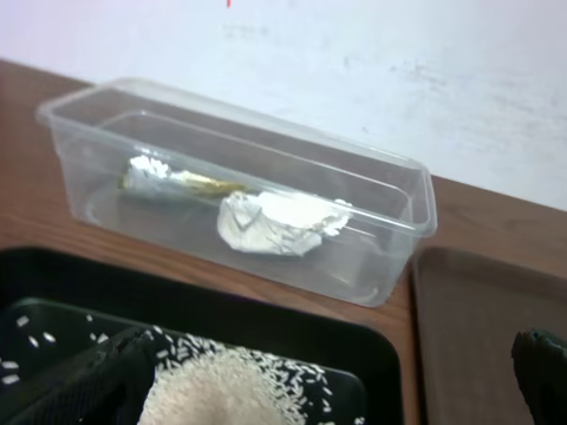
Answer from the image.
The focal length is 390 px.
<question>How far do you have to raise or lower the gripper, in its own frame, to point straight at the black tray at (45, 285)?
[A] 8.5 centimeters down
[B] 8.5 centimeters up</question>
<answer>A</answer>
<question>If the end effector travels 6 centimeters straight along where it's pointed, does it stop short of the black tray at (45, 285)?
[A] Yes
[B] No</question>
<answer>A</answer>
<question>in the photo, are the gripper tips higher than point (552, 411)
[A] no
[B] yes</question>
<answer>B</answer>
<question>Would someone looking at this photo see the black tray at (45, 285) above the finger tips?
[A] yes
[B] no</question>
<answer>A</answer>
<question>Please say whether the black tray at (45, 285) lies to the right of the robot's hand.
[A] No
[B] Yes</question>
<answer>A</answer>
